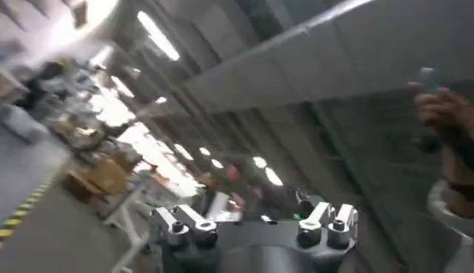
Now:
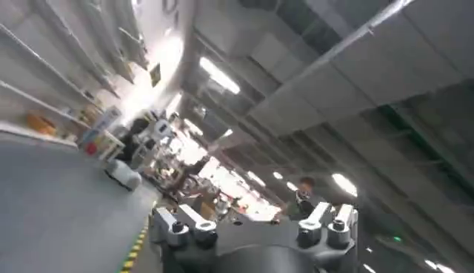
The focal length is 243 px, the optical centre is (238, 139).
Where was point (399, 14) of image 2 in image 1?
[331, 22]
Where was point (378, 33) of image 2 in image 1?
[312, 35]
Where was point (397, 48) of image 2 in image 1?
[325, 52]
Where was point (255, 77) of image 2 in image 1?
[197, 48]
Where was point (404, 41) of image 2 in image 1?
[331, 47]
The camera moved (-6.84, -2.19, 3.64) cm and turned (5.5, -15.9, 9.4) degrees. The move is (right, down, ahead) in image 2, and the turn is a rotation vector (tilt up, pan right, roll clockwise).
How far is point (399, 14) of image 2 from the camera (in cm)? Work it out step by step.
In image 1: (331, 22)
Lens distortion: small
Without the rotation = (331, 22) rotated by (-5.5, 15.9, -9.4) degrees = (390, 14)
Shift in x = 390 - 399 = -9 px, too small to triangulate
Depth ~ 214.3 cm
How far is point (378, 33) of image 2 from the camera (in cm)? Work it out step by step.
In image 1: (312, 35)
Lens distortion: small
Without the rotation = (312, 35) rotated by (-5.5, 15.9, -9.4) degrees = (371, 34)
Shift in x = 371 - 378 = -7 px, too small to triangulate
Depth ~ 240.8 cm
